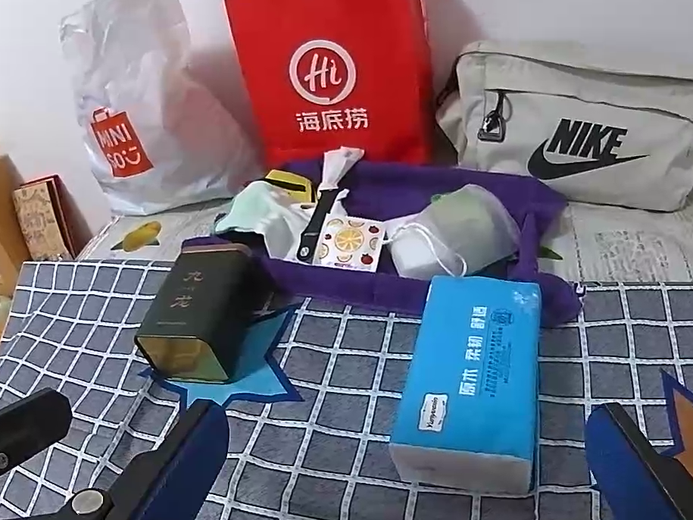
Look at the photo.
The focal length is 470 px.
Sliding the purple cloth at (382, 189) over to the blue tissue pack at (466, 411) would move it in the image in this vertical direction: down.
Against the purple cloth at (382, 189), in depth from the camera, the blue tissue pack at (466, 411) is closer.
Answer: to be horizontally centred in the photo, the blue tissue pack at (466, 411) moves left.
